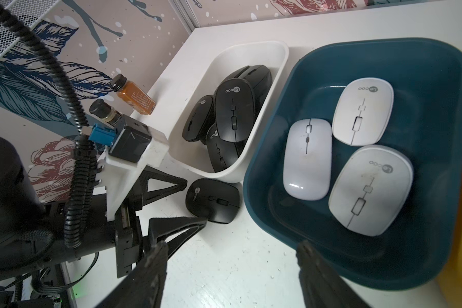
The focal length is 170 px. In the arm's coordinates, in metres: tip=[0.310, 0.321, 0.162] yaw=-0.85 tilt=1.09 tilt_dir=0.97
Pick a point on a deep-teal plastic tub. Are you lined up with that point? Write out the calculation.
Deep-teal plastic tub: pixel (396, 260)
Going straight down, the gripper lands at: (285, 261)
Offset right in the picture ≈ 0.101 m
Offset up in the picture ≈ -0.001 m
Picture right, in the arm's axes = (cos(yaw), sin(yaw)) = (cos(-0.85), sin(-0.85)) = (0.660, -0.751)
Picture up, in the arm's axes = (-sin(yaw), cos(yaw)) = (0.751, 0.660)
Move = offset right · picture right + offset up · picture up = 0.101 · (0.660, -0.751) + (-0.001) · (0.751, 0.660) = (0.066, -0.077) m
Target = tip + move = (0.310, 0.321) + (0.066, -0.077) = (0.376, 0.244) m
Distance to move = √(0.066² + (-0.077)²) = 0.101 m
Lined up (within 0.02 m)? 0.101 ≥ 0.02, so no
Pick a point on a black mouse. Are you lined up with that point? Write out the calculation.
Black mouse: pixel (212, 197)
Going straight down, the gripper lands at: (285, 261)
Offset right in the picture ≈ -0.089 m
Offset up in the picture ≈ 0.077 m
Picture right, in the arm's axes = (cos(yaw), sin(yaw)) = (cos(-0.85), sin(-0.85)) = (0.660, -0.751)
Picture up, in the arm's axes = (-sin(yaw), cos(yaw)) = (0.751, 0.660)
Move = offset right · picture right + offset up · picture up = -0.089 · (0.660, -0.751) + 0.077 · (0.751, 0.660) = (-0.001, 0.118) m
Target = tip + move = (0.310, 0.321) + (-0.001, 0.118) = (0.309, 0.439) m
Distance to move = √((-0.001)² + 0.118²) = 0.118 m
Lined up (within 0.02 m)? 0.118 ≥ 0.02, so no
